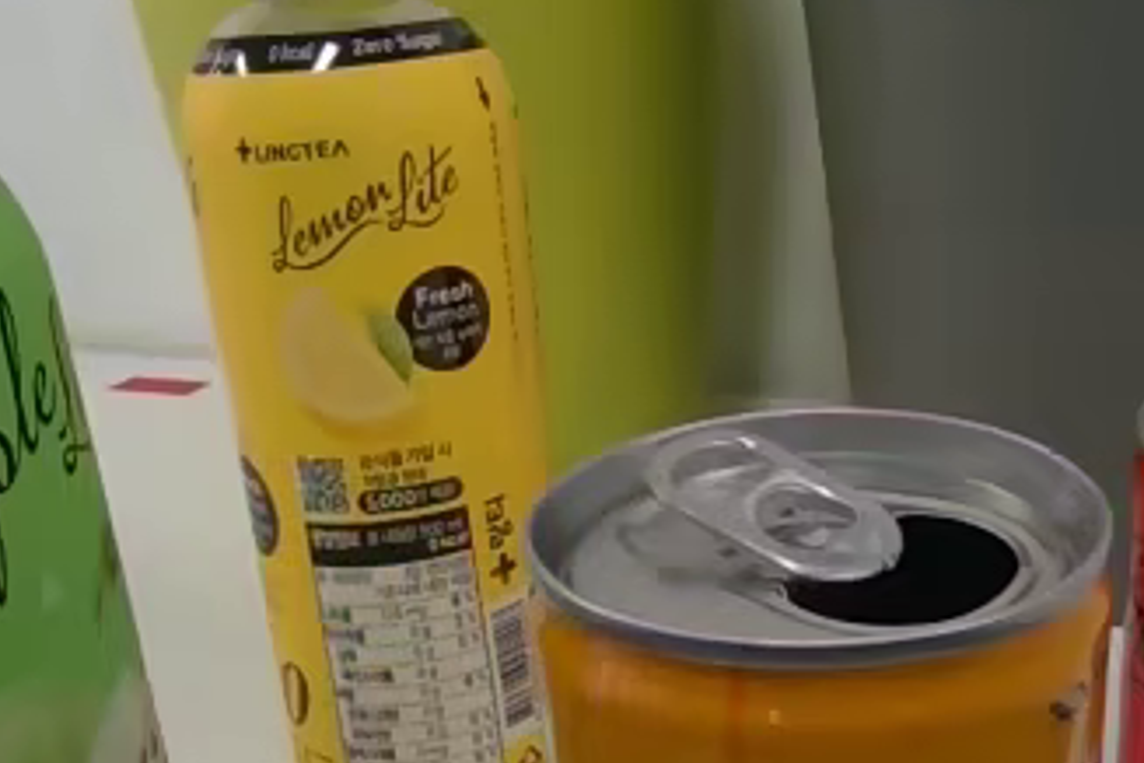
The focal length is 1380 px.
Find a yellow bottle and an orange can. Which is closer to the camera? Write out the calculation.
Yellow bottle: at (358, 201), depth ≈ 24.4 cm
Orange can: at (830, 761), depth ≈ 10.4 cm
Compare the depths: 10.4 < 24.4
Closer to the camera: orange can
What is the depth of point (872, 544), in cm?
12.2
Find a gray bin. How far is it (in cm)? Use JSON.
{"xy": [1093, 47], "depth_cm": 31.4}
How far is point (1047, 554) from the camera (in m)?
0.121
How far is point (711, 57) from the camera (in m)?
0.454
